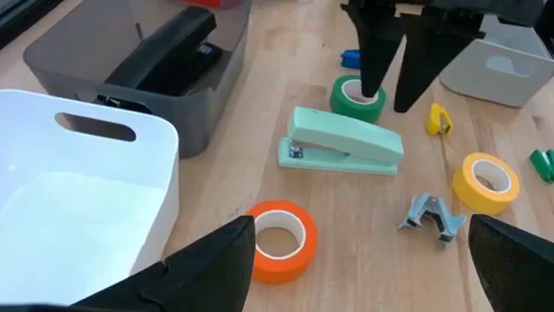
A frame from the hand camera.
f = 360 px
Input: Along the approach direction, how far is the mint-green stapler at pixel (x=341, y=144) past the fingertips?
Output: 22.2 centimeters.
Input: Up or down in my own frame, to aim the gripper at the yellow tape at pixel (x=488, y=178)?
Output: Down.
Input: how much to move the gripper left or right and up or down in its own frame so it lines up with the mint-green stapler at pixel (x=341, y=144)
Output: 0.2 centimeters to the right, 4.1 centimeters down.
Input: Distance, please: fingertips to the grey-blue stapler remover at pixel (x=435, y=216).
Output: 23.7 centimeters.
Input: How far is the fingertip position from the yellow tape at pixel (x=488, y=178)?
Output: 30.8 centimeters.
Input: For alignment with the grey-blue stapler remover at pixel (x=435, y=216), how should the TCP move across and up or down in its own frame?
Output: 8.7 centimeters to the right, 10.2 centimeters down.
